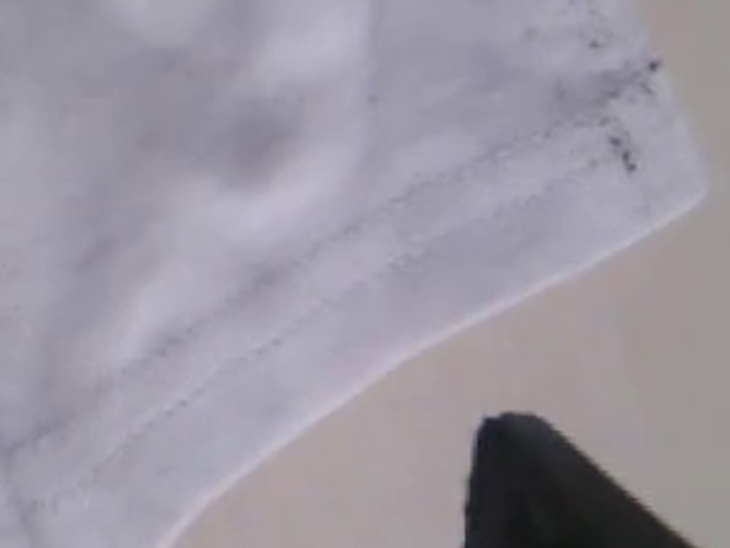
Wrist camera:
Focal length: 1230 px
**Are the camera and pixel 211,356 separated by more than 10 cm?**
yep

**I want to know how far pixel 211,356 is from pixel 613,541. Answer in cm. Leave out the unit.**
8.8

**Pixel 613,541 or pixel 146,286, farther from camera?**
pixel 146,286

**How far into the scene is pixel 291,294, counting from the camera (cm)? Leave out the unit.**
17.8

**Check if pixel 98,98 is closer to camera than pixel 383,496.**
yep

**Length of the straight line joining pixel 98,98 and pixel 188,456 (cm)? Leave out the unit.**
5.3

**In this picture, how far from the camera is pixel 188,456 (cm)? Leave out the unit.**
17.7

